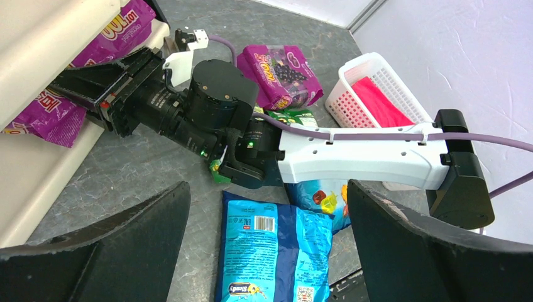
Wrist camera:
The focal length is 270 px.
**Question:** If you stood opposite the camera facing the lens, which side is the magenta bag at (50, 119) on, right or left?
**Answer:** right

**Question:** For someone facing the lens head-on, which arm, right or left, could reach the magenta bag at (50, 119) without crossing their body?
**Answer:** right

